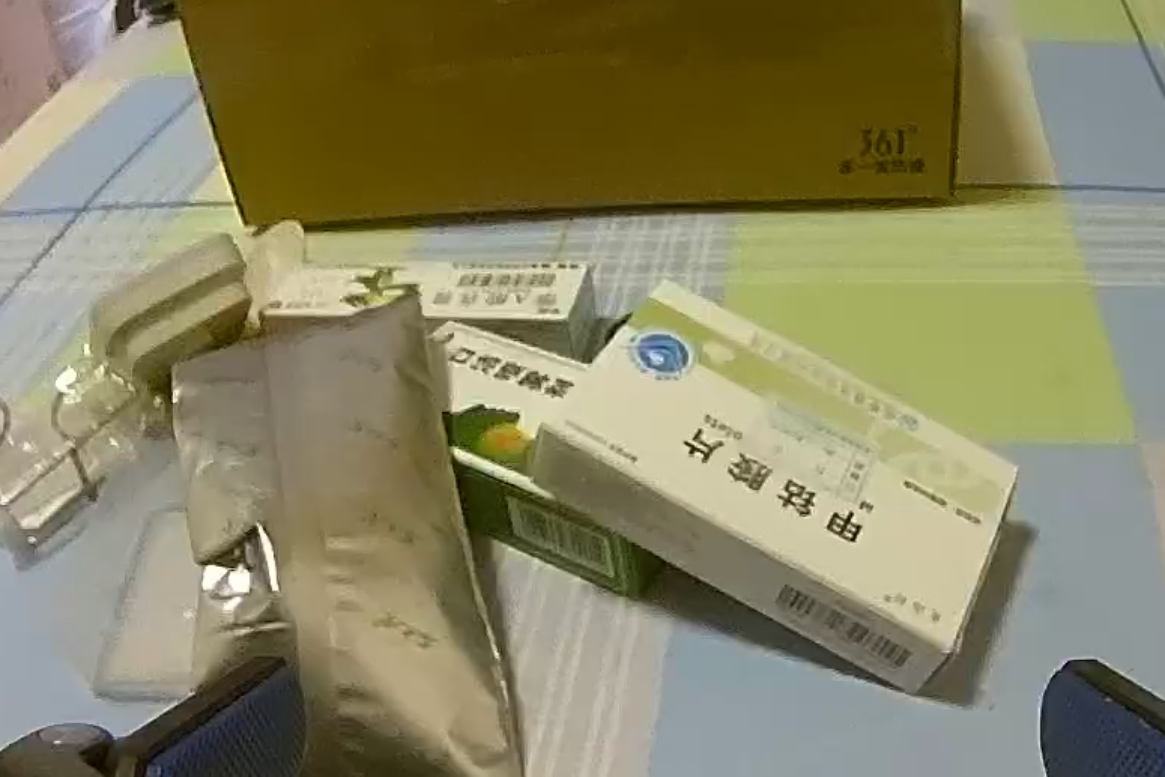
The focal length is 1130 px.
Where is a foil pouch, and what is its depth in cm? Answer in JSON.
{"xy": [363, 562], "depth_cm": 27.5}
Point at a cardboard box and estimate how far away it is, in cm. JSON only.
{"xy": [580, 36], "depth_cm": 43.9}
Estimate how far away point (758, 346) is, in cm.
31.8
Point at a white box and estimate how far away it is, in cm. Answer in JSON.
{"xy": [798, 487], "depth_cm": 28.9}
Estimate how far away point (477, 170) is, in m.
0.485
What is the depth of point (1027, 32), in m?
0.624
